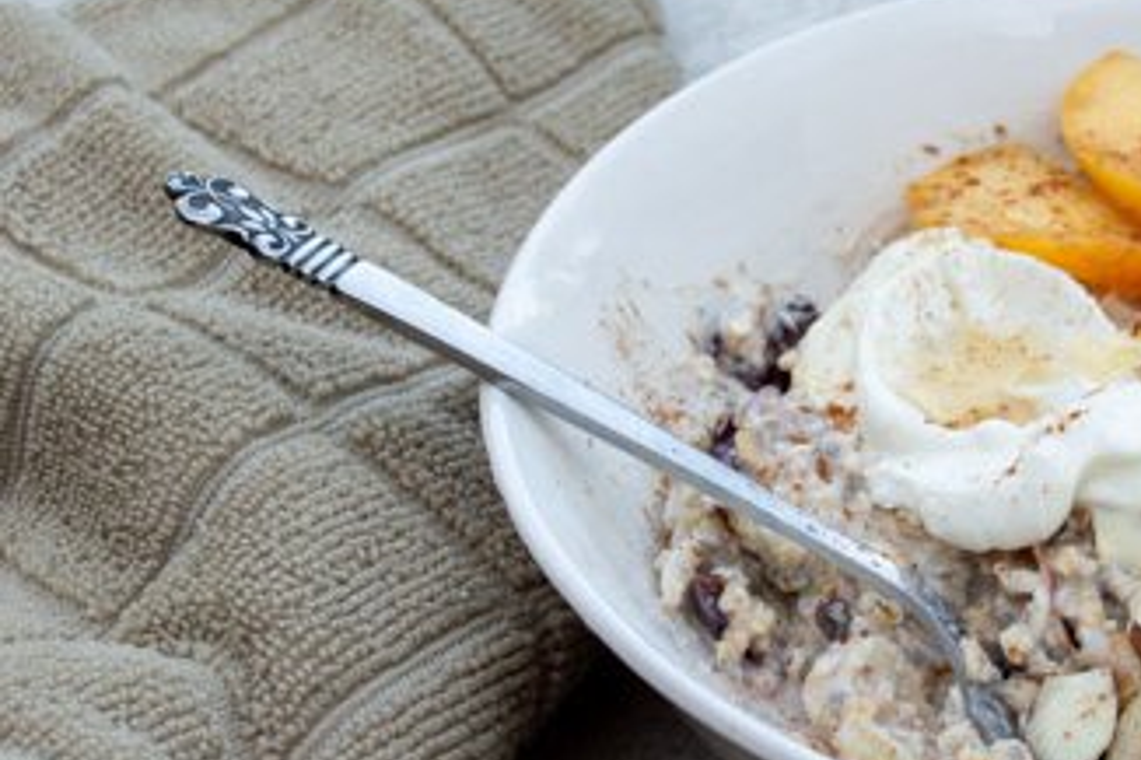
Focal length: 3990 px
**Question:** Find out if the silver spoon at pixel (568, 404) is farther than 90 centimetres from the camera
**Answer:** no

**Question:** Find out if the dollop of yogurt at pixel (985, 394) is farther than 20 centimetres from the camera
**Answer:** yes

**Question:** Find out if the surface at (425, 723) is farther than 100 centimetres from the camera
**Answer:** no

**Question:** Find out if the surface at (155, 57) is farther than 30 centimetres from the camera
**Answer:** yes

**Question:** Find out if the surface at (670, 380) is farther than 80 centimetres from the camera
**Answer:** no

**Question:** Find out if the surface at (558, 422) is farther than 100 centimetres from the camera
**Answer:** no

